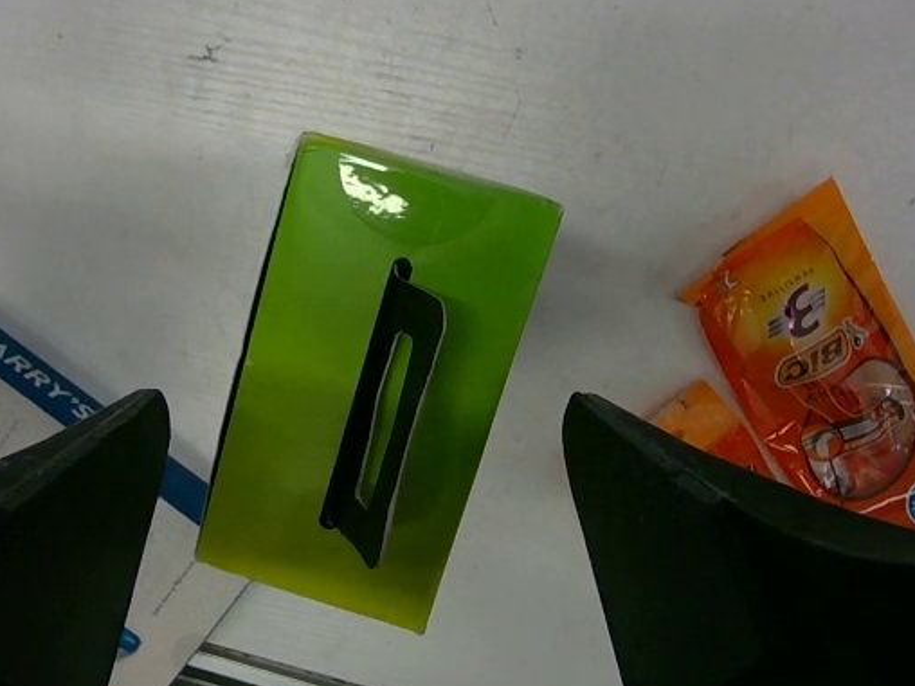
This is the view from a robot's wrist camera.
Query: Along the approach direction, how far must the gripper still advance to reach the lime-green box @ x=402, y=274, in centimeters?
Result: 1.3 cm forward.
Query: How far should the hand move laterally to line up with the lime-green box @ x=402, y=274, in centimeters?
Result: 1.0 cm to the right.
Query: Would you say the orange packet @ x=811, y=341 is left or right of the gripper?
Result: Confirmed: right.
Query: What distance separates the orange packet @ x=811, y=341 from the camera, in centimeters?
Result: It's about 28.9 cm away.
